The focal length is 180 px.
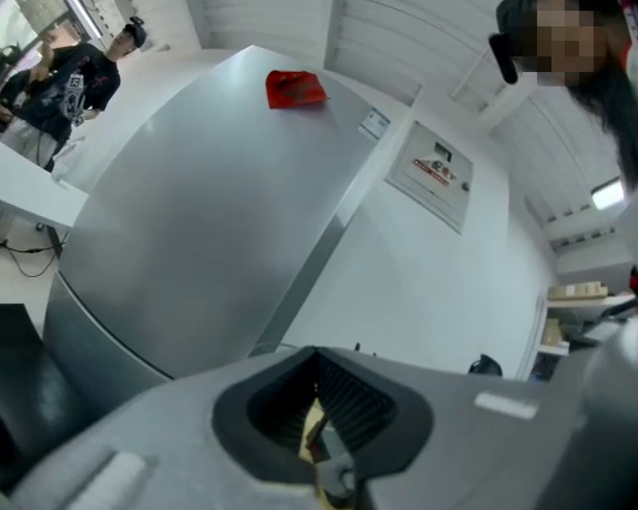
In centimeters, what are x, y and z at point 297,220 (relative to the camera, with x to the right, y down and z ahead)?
(-3.8, -6.3, 31.8)

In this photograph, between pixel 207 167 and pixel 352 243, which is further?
pixel 352 243

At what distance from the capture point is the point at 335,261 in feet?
2.028

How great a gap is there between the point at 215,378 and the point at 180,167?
357mm

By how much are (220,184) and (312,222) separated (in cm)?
18.0

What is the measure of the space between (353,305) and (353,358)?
53.2 centimetres

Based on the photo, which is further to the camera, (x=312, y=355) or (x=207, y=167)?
(x=207, y=167)

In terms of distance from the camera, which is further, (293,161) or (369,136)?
(369,136)

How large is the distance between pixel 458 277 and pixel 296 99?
83.4 cm

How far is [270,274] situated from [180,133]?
0.333 m

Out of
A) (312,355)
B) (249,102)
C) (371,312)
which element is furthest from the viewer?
(371,312)

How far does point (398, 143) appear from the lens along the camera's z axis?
29.22 inches

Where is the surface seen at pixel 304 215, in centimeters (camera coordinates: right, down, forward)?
(-2.6, -7.2, 32.2)

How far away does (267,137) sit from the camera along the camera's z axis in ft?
1.002

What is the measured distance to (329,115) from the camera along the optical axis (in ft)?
1.135

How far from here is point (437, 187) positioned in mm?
717

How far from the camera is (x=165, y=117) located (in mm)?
247

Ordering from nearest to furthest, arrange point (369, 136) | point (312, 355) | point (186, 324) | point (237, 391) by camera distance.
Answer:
point (237, 391)
point (312, 355)
point (186, 324)
point (369, 136)

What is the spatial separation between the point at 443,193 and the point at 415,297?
48.7cm

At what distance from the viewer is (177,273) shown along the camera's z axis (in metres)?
0.250

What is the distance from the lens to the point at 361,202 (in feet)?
2.199

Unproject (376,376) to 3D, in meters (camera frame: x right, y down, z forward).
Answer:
(0.026, 0.053, 0.069)

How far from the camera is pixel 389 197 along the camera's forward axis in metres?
0.680
